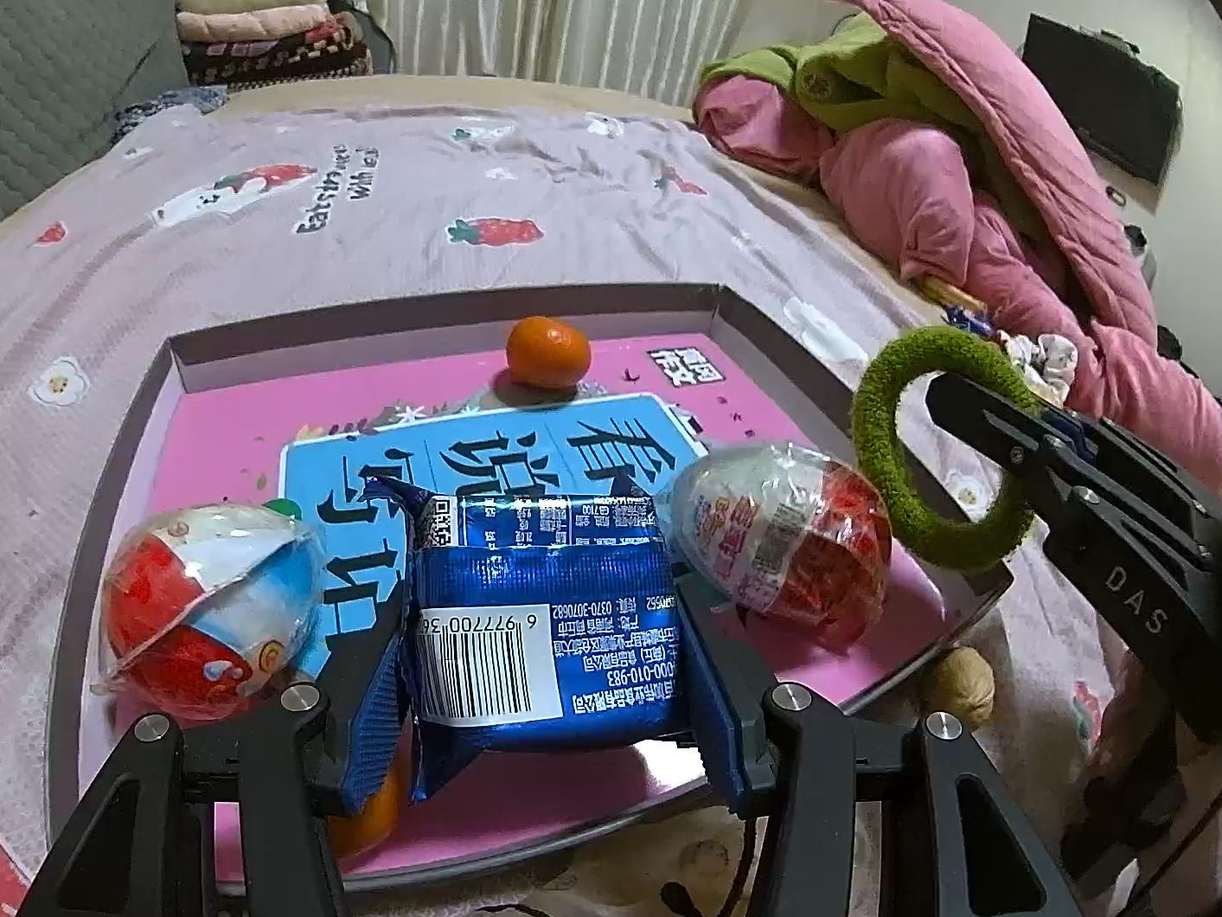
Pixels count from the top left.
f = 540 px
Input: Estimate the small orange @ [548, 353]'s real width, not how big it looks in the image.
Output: 0.037 meters.
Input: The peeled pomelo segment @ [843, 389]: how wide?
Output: Not visible.
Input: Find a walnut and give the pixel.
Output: [961, 684]
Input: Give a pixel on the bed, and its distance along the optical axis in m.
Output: [406, 208], 0.392 meters
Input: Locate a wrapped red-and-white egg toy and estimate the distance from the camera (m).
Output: [211, 615], 0.097 meters
